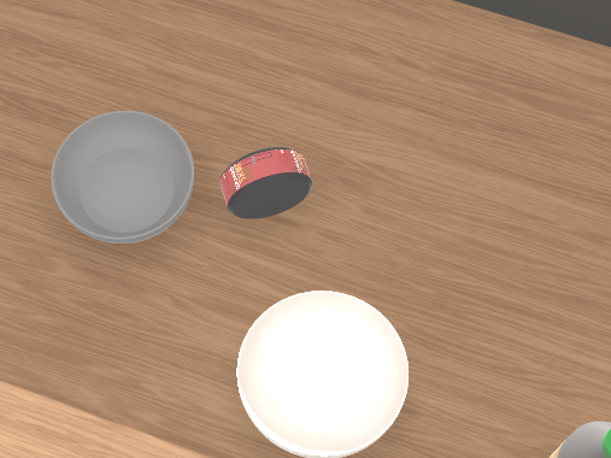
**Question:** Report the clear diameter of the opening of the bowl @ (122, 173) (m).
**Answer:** Approximately 0.134 metres.

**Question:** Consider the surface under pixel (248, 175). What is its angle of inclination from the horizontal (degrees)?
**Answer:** Approximately 25 degrees.

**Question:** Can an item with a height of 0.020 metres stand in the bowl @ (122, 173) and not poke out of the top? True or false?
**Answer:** True.

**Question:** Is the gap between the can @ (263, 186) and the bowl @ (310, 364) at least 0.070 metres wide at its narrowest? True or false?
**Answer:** True.

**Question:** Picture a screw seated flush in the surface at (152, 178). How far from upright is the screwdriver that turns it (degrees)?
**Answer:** Approximately 0 degrees.

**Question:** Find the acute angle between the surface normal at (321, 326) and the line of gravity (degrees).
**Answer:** Approximately 44 degrees.

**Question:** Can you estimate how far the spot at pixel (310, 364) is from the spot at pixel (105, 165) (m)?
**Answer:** Approximately 0.290 metres.

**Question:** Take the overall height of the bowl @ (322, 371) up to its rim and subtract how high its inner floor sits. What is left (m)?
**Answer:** Approximately 0.058 metres.

